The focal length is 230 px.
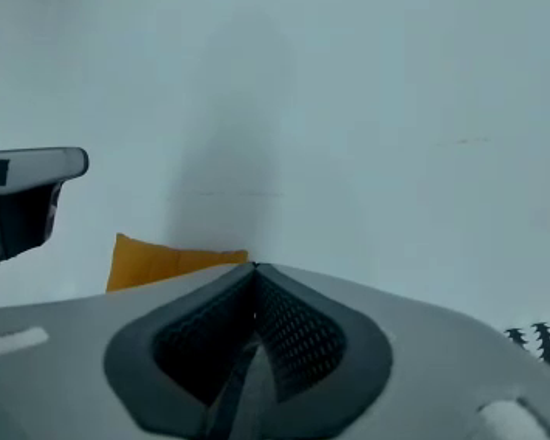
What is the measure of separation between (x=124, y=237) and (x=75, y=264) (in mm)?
521

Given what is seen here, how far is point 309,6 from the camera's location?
32.7 cm

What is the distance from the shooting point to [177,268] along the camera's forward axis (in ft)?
1.683

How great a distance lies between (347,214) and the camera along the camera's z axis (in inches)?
16.23

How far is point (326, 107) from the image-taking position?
0.376 metres

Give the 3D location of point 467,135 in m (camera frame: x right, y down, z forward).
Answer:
(0.314, -0.115, 0.305)

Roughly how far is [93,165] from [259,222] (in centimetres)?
64.7

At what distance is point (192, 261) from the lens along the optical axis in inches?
20.25

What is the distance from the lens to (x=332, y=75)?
35.5 centimetres

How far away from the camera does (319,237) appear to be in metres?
0.442

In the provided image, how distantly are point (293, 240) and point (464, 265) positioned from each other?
1.011ft

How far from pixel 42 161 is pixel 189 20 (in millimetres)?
545

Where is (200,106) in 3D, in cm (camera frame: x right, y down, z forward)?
(-16.9, -25.2, 46.7)

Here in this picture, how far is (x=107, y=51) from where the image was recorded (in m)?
0.542

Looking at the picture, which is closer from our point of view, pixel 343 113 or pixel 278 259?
pixel 343 113

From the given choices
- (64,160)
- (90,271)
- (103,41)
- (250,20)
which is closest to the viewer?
(64,160)

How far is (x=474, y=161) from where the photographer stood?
312 millimetres

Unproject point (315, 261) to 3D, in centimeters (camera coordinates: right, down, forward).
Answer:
(7.6, 7.9, 45.6)

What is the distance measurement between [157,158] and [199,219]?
0.199 m

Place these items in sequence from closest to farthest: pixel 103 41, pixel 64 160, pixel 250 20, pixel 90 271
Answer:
pixel 64 160, pixel 250 20, pixel 103 41, pixel 90 271

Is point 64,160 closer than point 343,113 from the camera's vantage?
Yes

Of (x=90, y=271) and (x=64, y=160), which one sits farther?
(x=90, y=271)

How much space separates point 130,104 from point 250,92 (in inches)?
15.73
